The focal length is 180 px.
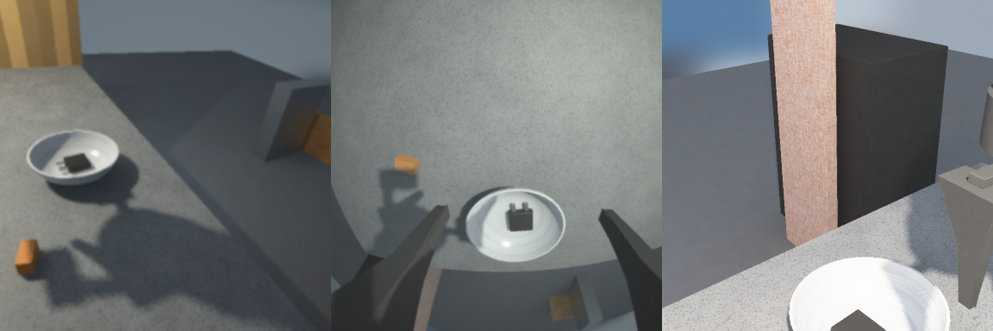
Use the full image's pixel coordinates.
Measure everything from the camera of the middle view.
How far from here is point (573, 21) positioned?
0.646 feet

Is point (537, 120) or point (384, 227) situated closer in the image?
point (537, 120)

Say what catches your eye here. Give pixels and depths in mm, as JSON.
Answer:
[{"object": "block", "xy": [407, 164], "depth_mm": 280}, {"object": "bowl", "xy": [495, 227], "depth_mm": 342}, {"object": "plug", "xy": [521, 218], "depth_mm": 313}]

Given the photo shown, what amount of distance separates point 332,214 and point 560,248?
2711 millimetres

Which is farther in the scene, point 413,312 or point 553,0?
point 553,0

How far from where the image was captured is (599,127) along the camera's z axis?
0.259 meters

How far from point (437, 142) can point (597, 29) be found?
31.0cm

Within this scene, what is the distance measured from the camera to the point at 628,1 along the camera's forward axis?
16.2 centimetres

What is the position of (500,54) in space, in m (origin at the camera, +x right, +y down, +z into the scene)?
(0.002, -0.157, 0.228)

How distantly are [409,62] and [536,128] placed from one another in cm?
22.7

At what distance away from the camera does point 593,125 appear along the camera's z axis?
10.19 inches

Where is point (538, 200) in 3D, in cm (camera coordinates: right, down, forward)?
(7.2, 5.9, 30.5)

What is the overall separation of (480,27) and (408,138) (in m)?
0.208

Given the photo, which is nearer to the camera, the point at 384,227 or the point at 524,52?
the point at 524,52

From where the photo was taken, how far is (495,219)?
33.5cm

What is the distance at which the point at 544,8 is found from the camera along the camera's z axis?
0.193 m

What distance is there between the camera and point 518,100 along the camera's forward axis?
0.834ft

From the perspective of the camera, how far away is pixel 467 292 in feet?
6.751
